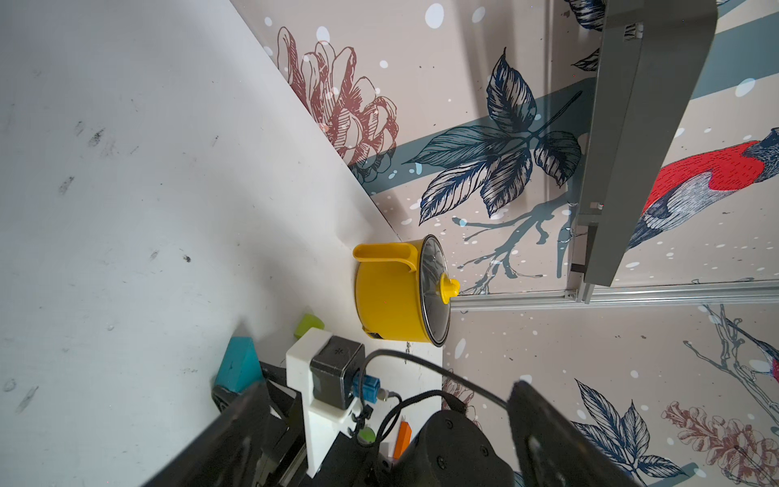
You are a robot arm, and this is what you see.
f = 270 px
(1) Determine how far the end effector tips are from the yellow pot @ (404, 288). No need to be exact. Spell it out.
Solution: three hundred thirteen millimetres
